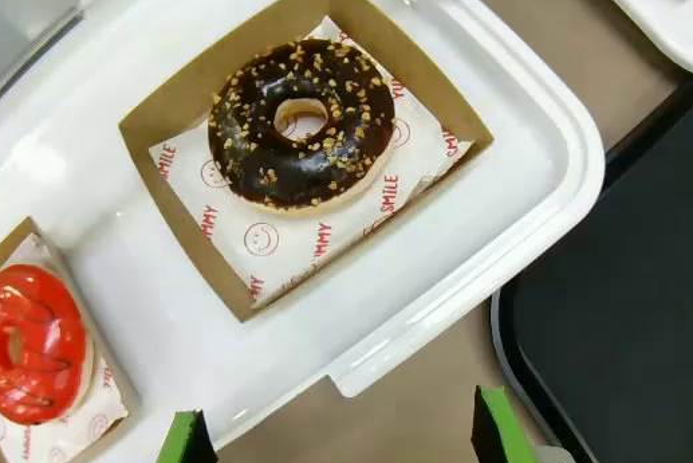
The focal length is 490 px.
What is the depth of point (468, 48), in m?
0.234
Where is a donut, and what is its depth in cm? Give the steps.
Location: (302, 176)
Edges: (221, 173), (383, 83)
Apparent span = √((383 - 221)² + (173 - 83)²) = 185 px
Actual span ≈ 8.8 cm
Distance from the camera = focal length × actual span / apparent span = 490 × 8.8 / 185 = 23.3 cm
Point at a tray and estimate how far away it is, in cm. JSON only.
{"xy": [24, 155], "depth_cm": 29.4}
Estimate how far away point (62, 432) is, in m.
0.258
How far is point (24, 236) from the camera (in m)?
0.265
